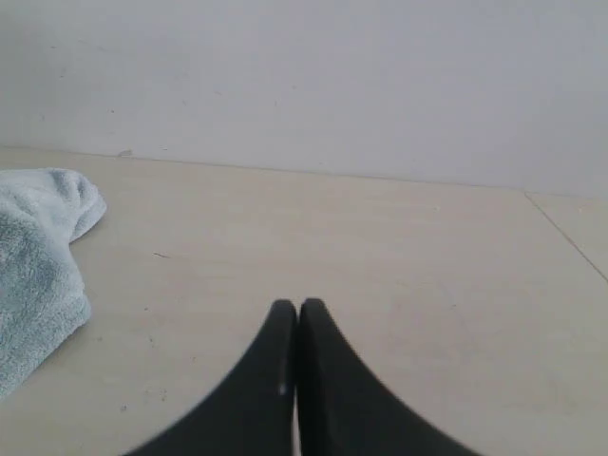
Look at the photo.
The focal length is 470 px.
**Is the towel located at (37, 265) less than 0.6 metres away from the gripper tips or not? Yes or no?**
Yes.

